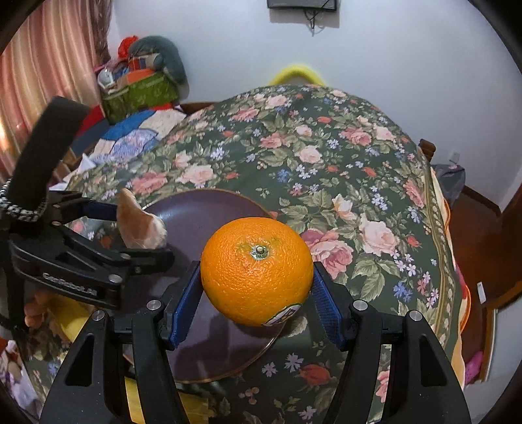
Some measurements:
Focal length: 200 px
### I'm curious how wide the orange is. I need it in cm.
6.0

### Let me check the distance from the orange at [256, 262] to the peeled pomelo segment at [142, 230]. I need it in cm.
10.5

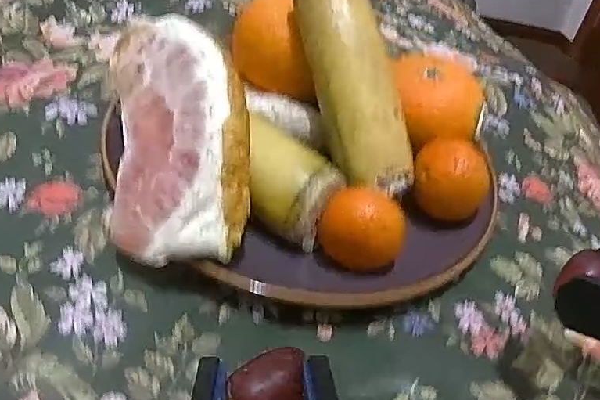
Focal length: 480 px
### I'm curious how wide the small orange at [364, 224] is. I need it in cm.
3.2

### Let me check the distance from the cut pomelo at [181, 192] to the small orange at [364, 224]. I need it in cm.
6.6

